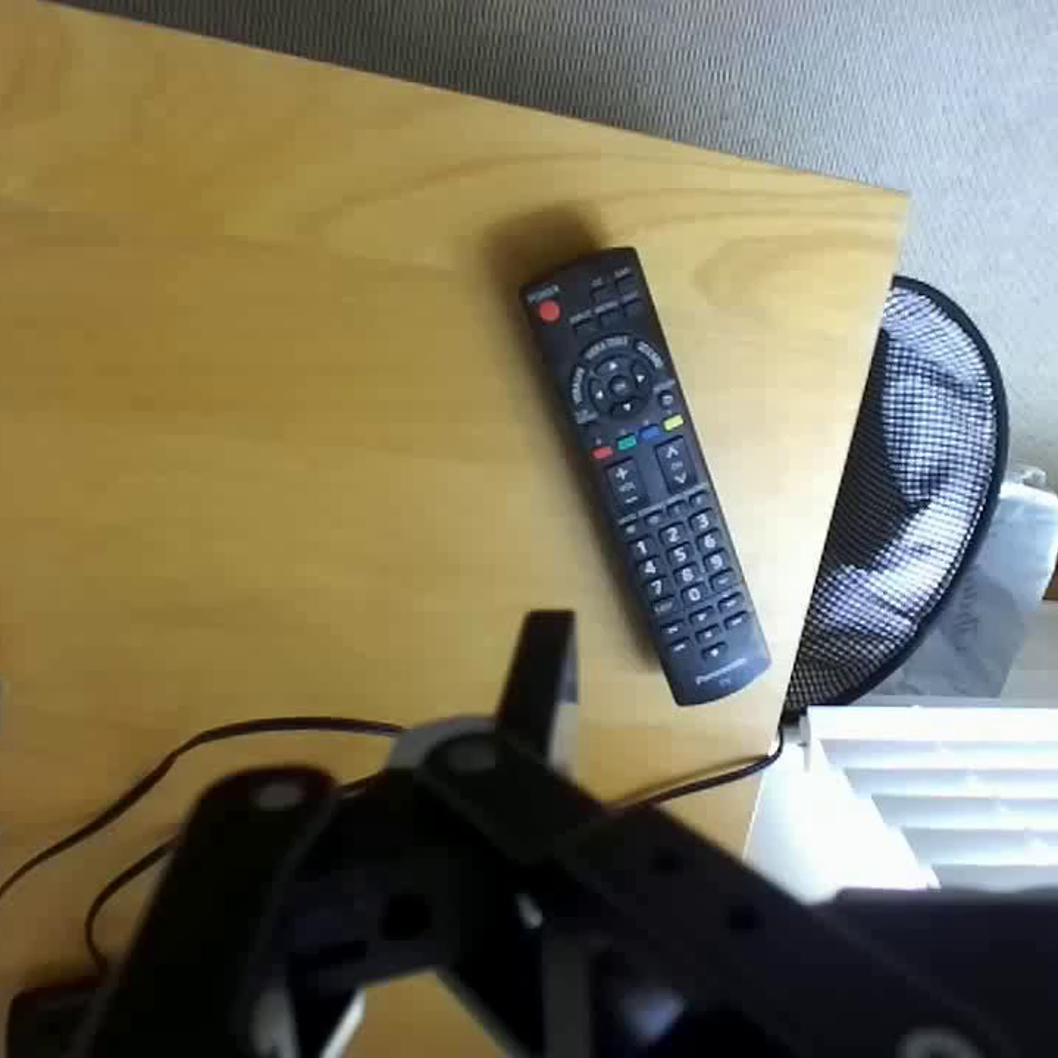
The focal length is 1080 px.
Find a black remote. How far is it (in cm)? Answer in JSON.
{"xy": [592, 318], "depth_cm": 42.0}
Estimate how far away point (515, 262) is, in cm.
43.0
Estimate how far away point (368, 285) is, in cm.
41.7
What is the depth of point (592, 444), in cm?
43.9
